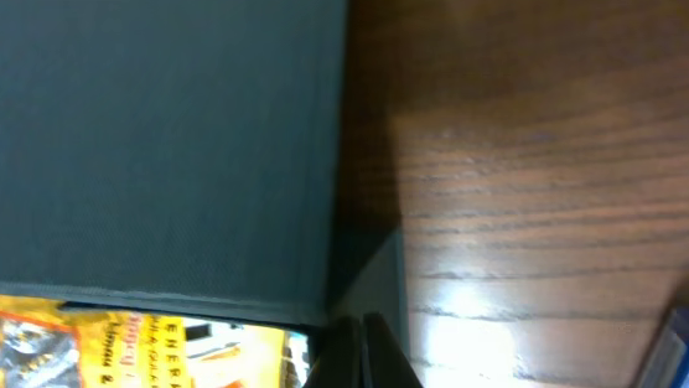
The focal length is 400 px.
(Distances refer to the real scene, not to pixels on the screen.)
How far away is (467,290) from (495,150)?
5.4 centimetres

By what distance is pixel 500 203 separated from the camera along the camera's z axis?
14.3 centimetres

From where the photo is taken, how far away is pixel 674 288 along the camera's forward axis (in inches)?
5.11

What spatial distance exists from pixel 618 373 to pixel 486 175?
87 millimetres

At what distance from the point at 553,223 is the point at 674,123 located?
0.154 ft

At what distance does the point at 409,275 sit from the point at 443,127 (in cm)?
6.0

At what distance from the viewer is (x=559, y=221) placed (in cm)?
13.7

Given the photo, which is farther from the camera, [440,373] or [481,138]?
[440,373]

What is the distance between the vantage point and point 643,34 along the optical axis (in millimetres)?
119

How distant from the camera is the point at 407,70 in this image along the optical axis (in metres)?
0.144

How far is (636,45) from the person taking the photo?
0.120 meters

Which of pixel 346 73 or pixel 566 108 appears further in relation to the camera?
pixel 346 73

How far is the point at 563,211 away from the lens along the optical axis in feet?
0.448

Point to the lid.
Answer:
(149, 124)

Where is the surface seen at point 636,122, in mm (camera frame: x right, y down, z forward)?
(93, -23, 124)

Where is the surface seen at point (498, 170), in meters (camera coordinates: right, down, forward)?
(0.055, -0.008, 0.141)

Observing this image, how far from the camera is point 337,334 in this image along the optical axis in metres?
0.080
